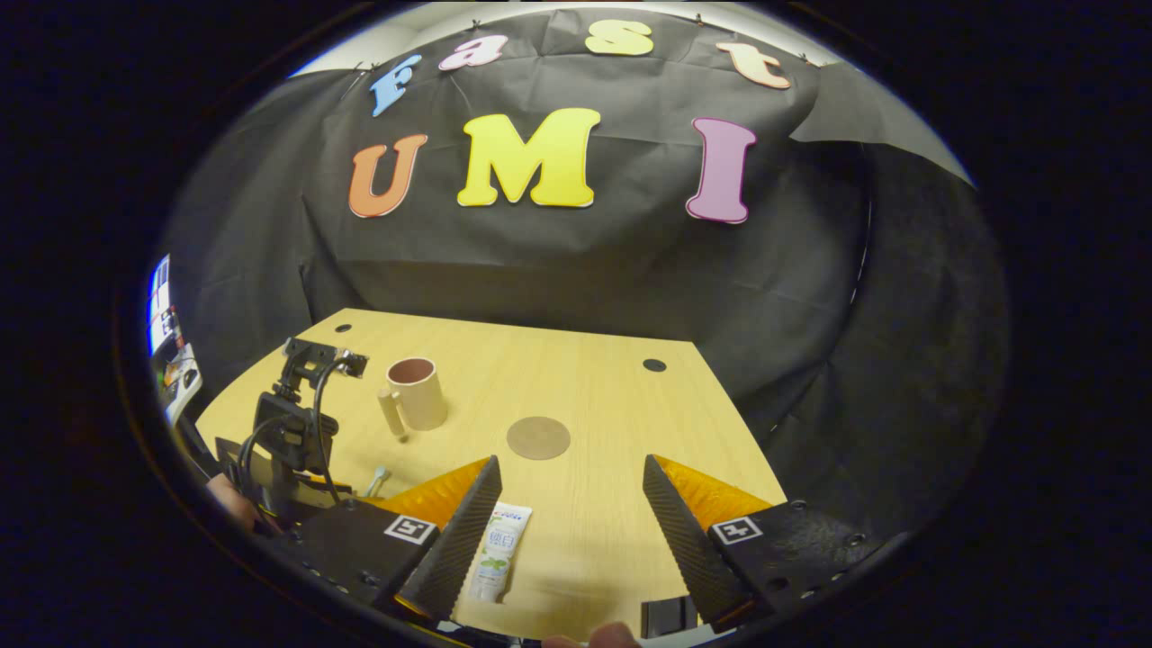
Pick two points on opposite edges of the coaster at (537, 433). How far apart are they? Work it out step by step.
True size ~ 8.9 cm
Edges: (507, 438), (569, 438)
Size in the image = 569 - 507 = 62 px
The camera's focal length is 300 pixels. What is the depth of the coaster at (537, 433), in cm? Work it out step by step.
Distance = focal length * true size / size in the image = 300 * 8.9 / 62 = 43.1 cm
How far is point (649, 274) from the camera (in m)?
0.68
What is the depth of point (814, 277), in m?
0.59
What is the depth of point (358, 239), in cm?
68.7
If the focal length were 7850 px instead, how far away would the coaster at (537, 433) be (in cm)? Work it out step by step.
Distance = focal length * true size / size in the image = 7850 * 8.9 / 62 = 1126.9 cm
